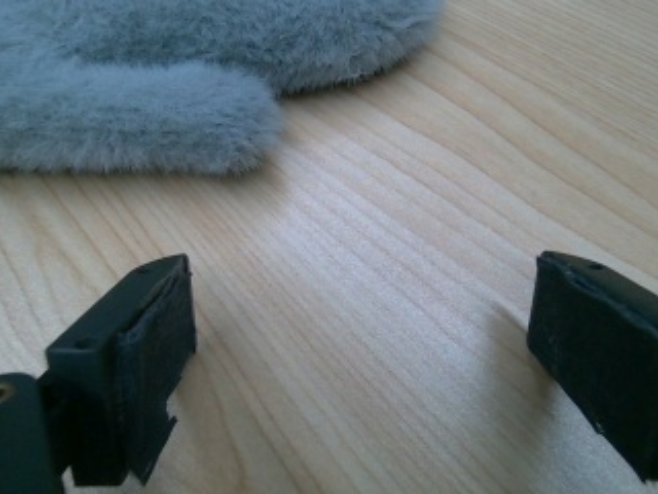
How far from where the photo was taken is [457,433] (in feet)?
0.309

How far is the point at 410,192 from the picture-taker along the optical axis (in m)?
0.124

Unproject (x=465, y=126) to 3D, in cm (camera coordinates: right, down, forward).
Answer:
(4.2, -3.7, 13.7)

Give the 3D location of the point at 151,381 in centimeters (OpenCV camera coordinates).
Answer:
(-2.8, 2.1, 7.0)

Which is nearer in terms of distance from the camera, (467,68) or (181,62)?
(181,62)

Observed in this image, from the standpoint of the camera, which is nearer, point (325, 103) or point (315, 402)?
point (315, 402)

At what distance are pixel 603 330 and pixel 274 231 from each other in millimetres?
76

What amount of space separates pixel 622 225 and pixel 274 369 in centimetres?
9.9

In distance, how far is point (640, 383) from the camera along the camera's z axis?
0.064 metres

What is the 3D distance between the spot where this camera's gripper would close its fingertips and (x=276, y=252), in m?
0.022

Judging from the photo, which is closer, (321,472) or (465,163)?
(321,472)

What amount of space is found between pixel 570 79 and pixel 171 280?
0.466 feet

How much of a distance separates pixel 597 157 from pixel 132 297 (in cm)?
13.1

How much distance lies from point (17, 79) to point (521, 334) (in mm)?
138

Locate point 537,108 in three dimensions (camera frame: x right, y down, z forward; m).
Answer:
(0.066, -0.044, 0.141)

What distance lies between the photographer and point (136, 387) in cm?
6.4

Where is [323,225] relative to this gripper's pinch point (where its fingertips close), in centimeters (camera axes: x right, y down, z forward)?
(-0.8, -1.4, 0.6)

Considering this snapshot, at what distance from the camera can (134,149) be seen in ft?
0.366

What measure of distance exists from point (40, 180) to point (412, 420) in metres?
0.117

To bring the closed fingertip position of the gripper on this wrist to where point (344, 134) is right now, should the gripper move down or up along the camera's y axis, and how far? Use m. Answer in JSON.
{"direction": "up", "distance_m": 0.042}

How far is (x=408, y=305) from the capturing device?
0.108 meters

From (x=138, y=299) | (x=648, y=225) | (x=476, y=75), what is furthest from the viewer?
(x=476, y=75)

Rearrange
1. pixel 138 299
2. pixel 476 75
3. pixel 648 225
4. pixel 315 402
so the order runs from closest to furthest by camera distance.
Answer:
1. pixel 138 299
2. pixel 315 402
3. pixel 648 225
4. pixel 476 75

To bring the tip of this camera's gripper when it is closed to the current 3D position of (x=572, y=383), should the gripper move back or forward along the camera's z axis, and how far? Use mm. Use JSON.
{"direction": "back", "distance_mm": 34}

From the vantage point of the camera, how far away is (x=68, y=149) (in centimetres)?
11.3

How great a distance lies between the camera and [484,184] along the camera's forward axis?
12.6 centimetres

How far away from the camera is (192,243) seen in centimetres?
11.5
